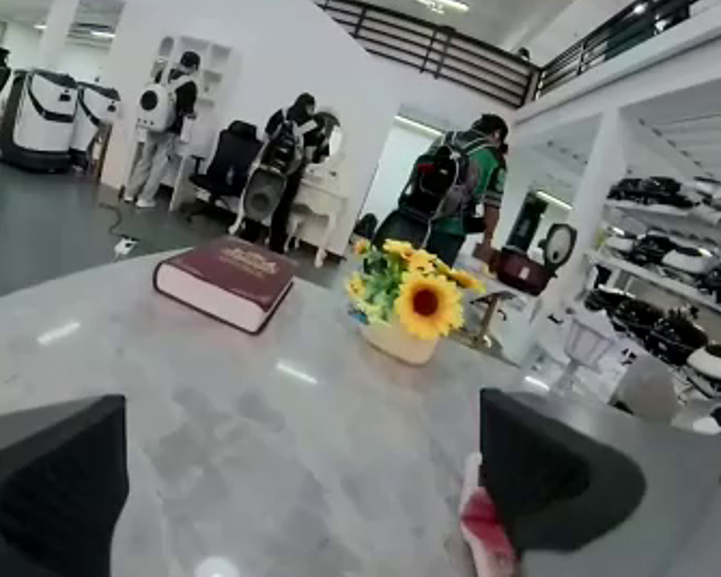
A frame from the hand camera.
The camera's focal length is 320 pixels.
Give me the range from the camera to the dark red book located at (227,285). approx. 39 cm
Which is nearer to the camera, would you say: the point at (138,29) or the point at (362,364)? the point at (362,364)
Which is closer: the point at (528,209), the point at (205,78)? the point at (205,78)
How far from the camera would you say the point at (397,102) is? approx. 330 cm
